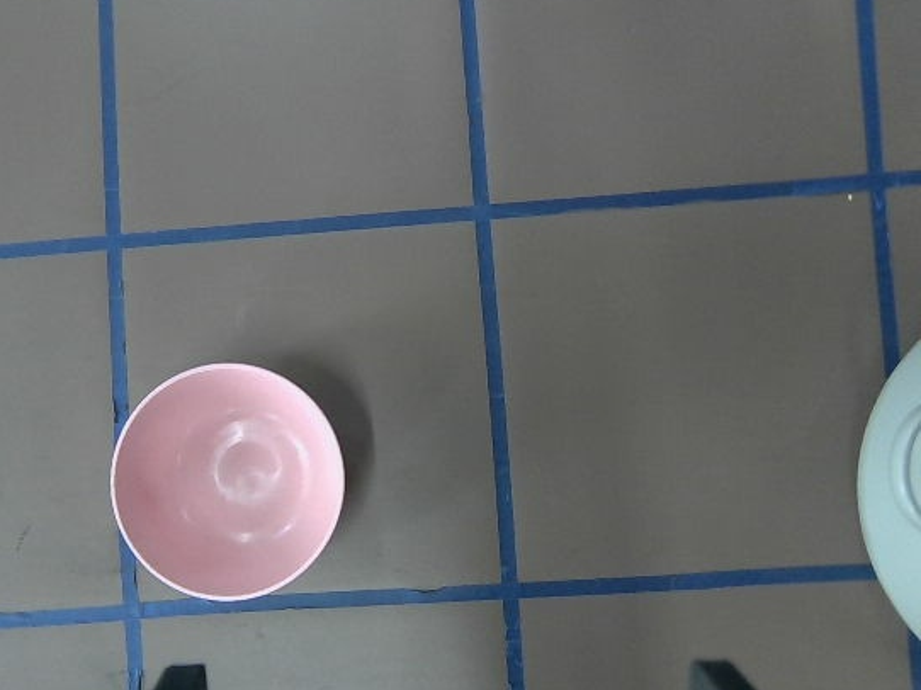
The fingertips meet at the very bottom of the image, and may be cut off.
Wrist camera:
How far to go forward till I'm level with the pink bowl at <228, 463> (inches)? Around 13.2 inches.
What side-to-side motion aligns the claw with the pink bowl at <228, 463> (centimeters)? Left by 10.9 centimeters.
